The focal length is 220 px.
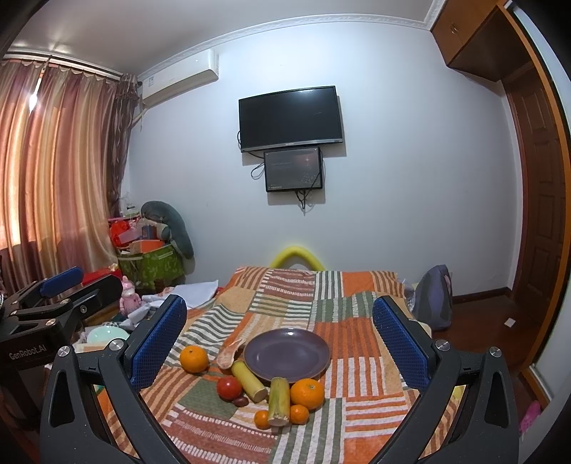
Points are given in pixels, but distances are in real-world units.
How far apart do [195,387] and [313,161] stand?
4.492 ft

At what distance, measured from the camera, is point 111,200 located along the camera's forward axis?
5.442ft

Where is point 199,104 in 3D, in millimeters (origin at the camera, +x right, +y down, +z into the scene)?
(-688, -1140, 1570)

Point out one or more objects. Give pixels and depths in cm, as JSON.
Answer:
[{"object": "table", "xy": [357, 410], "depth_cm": 27.9}, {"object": "dark bag", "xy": [434, 297], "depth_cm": 118.4}, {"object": "empty purple plate", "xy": [286, 353], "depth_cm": 45.7}, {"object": "red tomato", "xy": [229, 387], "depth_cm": 32.5}]

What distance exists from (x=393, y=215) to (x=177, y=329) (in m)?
1.568

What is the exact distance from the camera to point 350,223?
1484 mm

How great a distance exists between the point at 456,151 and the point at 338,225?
1128 millimetres

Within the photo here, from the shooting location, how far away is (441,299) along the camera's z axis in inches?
45.03

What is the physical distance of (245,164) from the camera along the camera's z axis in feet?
5.183

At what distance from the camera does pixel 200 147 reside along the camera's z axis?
1.638 m

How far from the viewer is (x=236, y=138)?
1558 millimetres

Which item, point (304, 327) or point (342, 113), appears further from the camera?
point (342, 113)

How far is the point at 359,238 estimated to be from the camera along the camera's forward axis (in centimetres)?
149.1

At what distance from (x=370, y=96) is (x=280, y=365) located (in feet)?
5.505

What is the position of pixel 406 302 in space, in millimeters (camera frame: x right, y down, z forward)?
(438, 226, 647)

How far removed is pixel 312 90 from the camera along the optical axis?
1.290 metres

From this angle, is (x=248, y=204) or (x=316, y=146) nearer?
(x=316, y=146)

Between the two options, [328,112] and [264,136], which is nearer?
[328,112]
